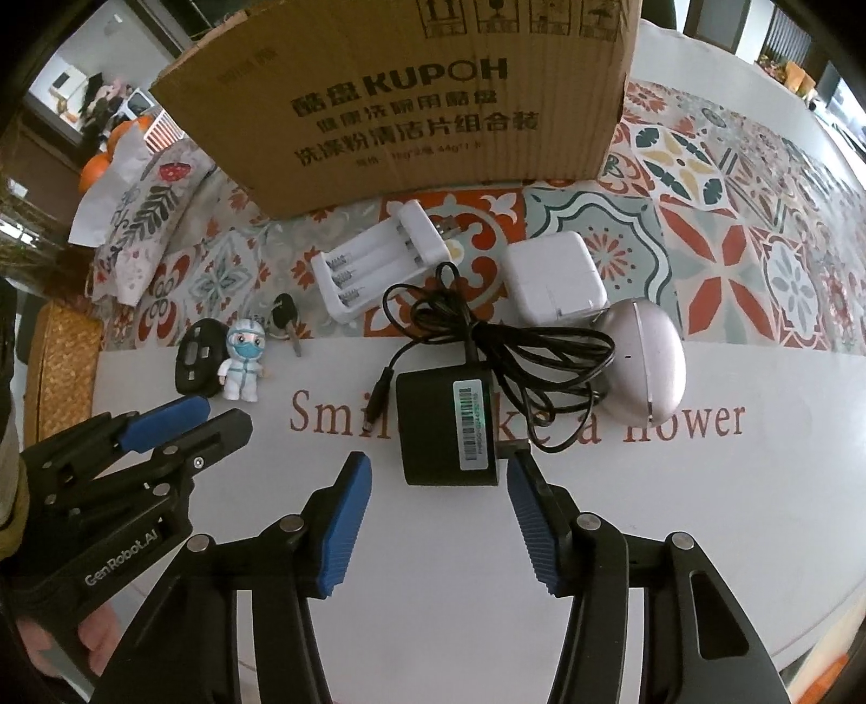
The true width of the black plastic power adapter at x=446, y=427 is 40 mm.
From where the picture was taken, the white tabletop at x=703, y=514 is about 132 mm away.
